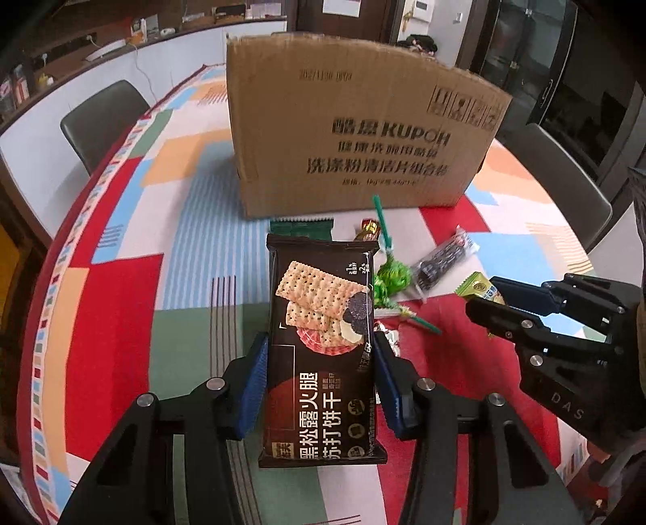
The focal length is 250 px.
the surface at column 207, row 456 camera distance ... 46 mm
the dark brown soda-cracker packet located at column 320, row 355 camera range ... 106 mm
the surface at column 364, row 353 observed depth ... 108 mm
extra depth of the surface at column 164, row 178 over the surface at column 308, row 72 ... 135 mm
